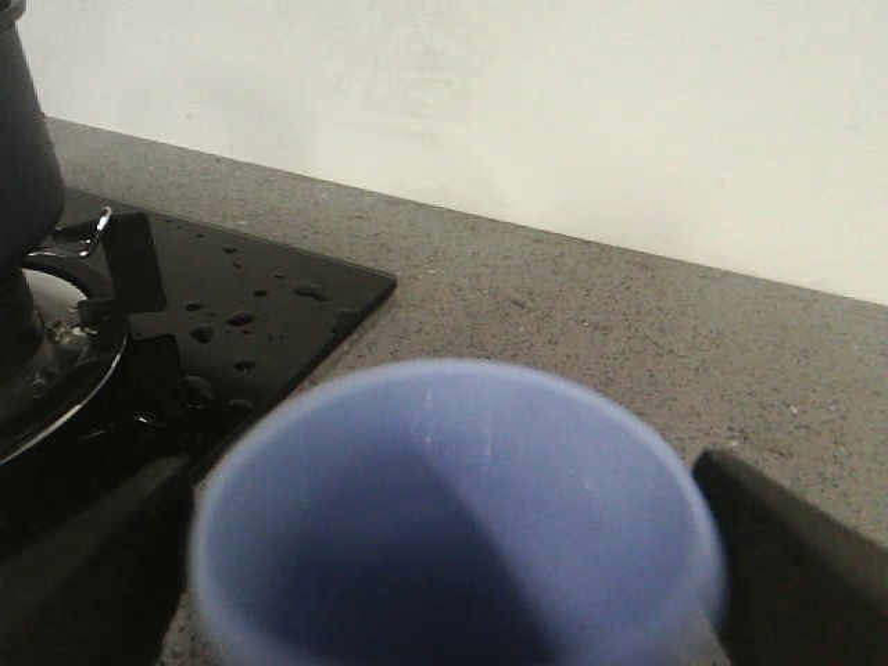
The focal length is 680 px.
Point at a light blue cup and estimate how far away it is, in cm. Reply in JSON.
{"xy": [423, 512], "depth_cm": 12.9}
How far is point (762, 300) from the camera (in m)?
0.380
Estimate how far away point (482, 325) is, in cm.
34.7
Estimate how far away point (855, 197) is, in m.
0.360
